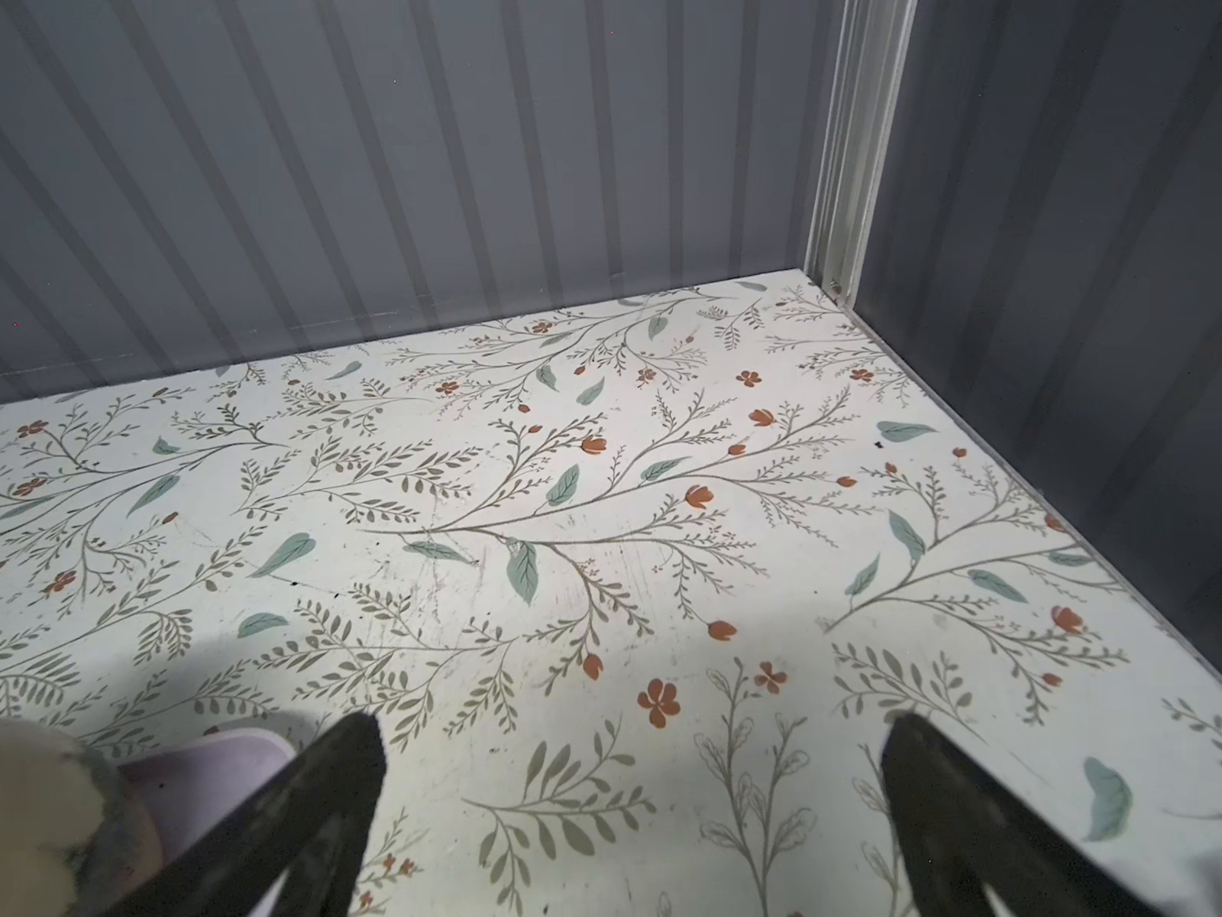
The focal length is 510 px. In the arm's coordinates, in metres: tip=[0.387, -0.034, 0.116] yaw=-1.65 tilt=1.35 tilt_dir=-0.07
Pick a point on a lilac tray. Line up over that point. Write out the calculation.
Lilac tray: at (195, 781)
Going straight down, the gripper lands at: (648, 896)
Offset right in the picture: about -0.168 m
Offset up in the picture: about 0.034 m
Picture right, in the arm's axes = (cos(yaw), sin(yaw)) = (cos(-1.65), sin(-1.65)) = (-0.079, -0.997)
Picture up, in the arm's axes = (-sin(yaw), cos(yaw)) = (0.997, -0.079)
Move = offset right * picture right + offset up * picture up = -0.168 * (-0.079, -0.997) + 0.034 * (0.997, -0.079) = (0.047, 0.165) m
Target = tip + move = (0.387, -0.034) + (0.047, 0.165) = (0.434, 0.131) m
Length of the move = sqrt(0.047^2 + 0.165^2) = 0.172 m
Already lined up (within 0.02 m)? 0.172 >= 0.02, so no
